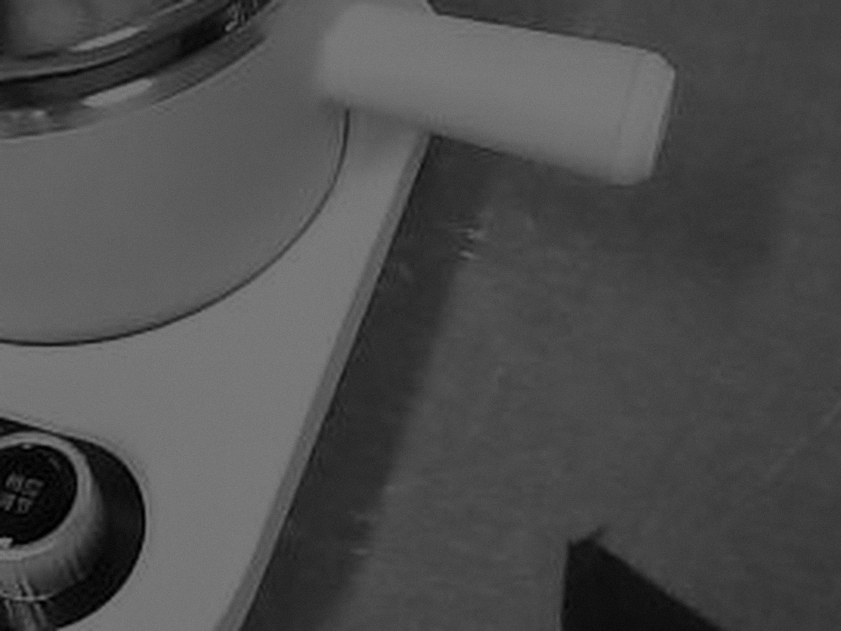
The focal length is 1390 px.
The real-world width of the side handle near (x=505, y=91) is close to 2.9 cm.
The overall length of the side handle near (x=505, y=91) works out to 8.3 cm.
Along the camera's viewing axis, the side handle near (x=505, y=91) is 32.5 cm out.
